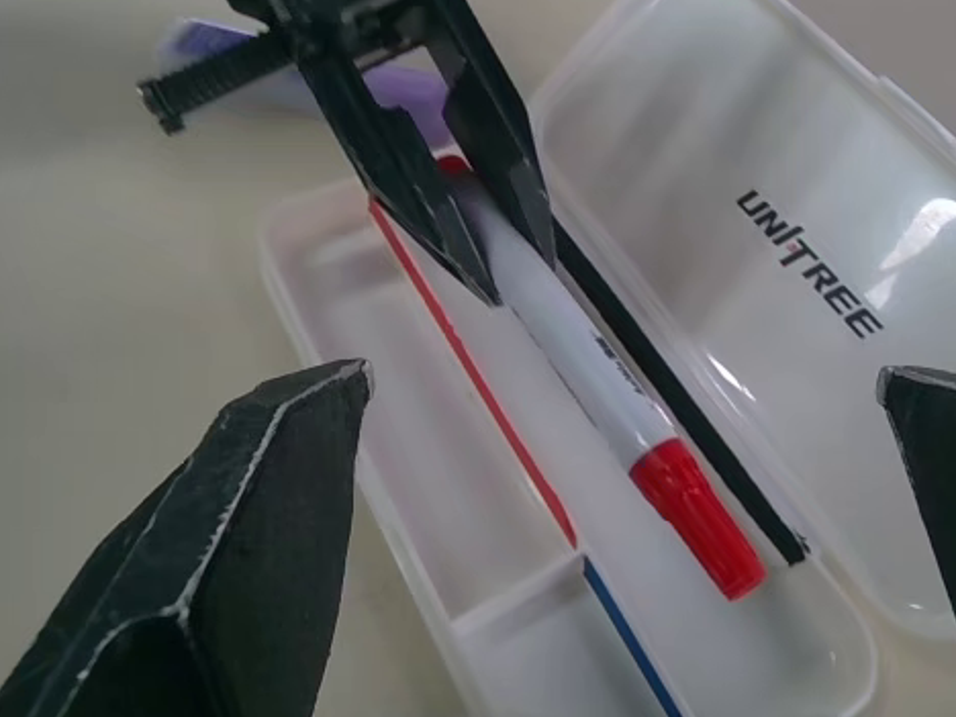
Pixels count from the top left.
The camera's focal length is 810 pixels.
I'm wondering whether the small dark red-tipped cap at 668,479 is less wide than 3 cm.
yep
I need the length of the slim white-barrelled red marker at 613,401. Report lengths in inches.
roughly 5.1 in
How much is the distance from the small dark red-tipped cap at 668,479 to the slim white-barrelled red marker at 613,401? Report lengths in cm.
roughly 2.2 cm
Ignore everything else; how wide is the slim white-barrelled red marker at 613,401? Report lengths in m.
roughly 0.014 m
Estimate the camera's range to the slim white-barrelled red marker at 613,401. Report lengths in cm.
roughly 18.8 cm
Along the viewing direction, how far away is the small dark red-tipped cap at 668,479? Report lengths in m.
roughly 0.185 m
